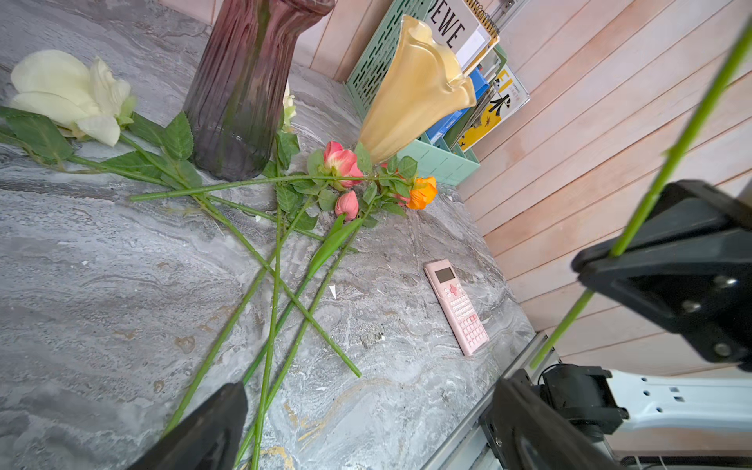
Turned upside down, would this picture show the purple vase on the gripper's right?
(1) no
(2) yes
2
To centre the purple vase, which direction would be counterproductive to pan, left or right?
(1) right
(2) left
1
